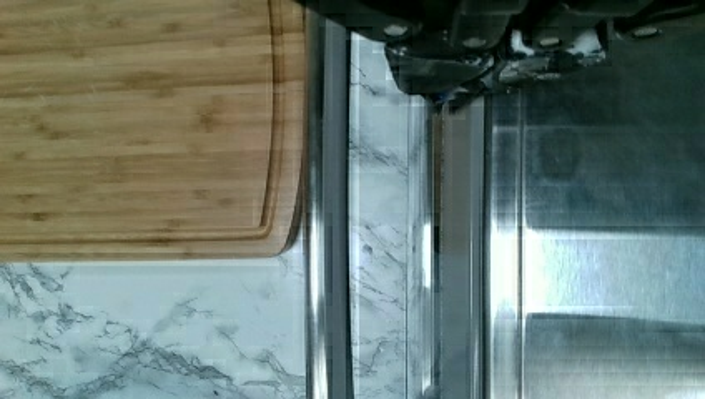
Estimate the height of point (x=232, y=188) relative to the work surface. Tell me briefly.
Its height is 1.9 cm.
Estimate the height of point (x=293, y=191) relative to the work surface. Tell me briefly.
It's 1.9 cm up.
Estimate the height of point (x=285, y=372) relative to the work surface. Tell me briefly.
Its height is 0.0 cm.
